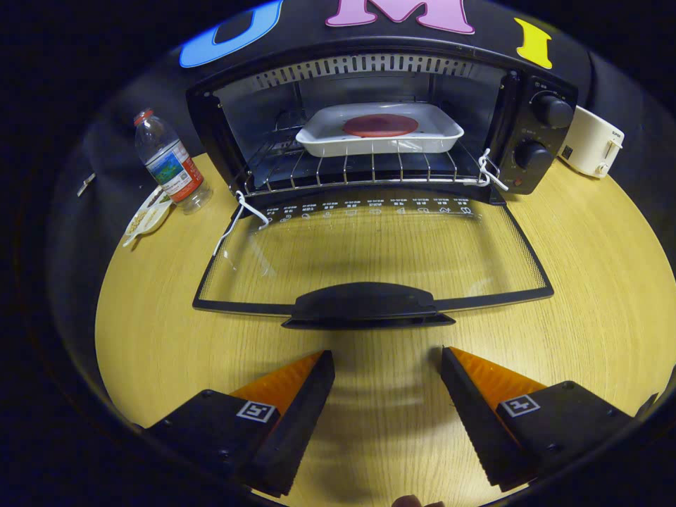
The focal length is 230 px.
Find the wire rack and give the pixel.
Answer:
(353, 169)

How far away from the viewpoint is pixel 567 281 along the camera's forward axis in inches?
4.91

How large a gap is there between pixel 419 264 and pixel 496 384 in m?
0.12

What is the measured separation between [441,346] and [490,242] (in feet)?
0.39

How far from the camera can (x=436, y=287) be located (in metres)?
0.16

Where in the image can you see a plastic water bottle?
(170, 162)

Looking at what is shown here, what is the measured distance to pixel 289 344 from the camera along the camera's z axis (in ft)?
0.53

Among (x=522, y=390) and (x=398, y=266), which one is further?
(x=398, y=266)

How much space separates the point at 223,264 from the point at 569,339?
1.113 feet

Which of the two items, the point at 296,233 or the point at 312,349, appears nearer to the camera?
the point at 312,349

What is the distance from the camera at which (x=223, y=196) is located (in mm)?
324

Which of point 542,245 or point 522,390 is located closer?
point 522,390

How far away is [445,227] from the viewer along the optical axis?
0.19 meters

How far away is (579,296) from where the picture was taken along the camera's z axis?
0.11 m

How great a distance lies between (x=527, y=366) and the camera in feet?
0.33

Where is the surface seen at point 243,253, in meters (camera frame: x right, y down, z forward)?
(-0.101, -0.001, 0.228)

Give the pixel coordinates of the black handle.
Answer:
[367, 306]

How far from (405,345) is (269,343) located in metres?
0.11

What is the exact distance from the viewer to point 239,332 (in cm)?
17.5

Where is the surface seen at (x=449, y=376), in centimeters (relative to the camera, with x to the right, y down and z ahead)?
(6.1, 8.5, 10.3)

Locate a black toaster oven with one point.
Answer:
(381, 120)

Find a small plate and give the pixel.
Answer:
[148, 211]

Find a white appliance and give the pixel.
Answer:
[592,141]
